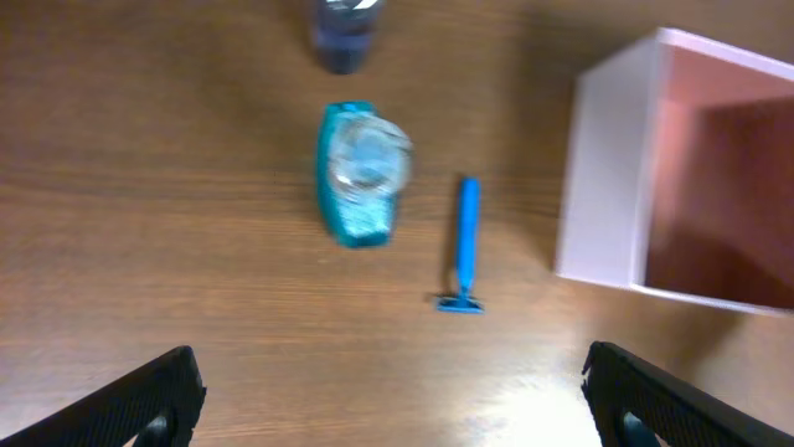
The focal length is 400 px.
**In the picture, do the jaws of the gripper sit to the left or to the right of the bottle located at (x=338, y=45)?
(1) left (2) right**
2

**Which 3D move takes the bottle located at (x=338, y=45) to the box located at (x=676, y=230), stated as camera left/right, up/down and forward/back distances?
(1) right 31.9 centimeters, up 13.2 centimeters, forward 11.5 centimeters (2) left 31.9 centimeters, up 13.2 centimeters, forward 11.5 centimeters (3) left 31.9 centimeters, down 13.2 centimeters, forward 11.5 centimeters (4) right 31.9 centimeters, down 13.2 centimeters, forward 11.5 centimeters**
4

